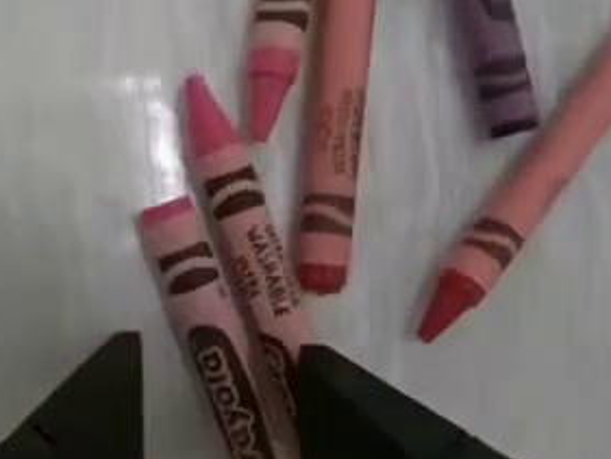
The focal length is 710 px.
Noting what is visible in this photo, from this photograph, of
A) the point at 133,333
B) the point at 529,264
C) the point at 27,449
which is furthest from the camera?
the point at 529,264

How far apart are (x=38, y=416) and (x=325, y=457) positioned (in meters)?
0.03

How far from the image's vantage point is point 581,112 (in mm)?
137

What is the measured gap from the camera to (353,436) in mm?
73

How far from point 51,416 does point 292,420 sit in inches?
1.02

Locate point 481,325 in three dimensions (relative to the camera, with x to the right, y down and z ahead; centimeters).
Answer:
(3.0, 1.7, 12.8)

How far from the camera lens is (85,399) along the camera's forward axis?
7.7 centimetres

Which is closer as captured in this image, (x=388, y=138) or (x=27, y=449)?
(x=27, y=449)

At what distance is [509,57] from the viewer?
0.430 feet

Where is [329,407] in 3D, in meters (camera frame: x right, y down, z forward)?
(0.002, 0.020, 0.080)

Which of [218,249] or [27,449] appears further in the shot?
[218,249]

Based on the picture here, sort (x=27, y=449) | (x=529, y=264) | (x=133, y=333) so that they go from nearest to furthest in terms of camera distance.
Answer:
(x=27, y=449) < (x=133, y=333) < (x=529, y=264)

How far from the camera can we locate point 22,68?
0.339 ft

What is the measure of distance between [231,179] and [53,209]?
1.11 inches

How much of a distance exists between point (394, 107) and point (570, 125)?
3.3cm

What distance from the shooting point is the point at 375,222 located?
0.12 metres

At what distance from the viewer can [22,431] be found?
0.221 feet

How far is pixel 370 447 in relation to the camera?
0.233 ft

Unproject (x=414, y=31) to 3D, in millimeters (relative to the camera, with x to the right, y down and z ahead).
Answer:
(18, -35, 130)

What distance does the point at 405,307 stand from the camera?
12.4 centimetres
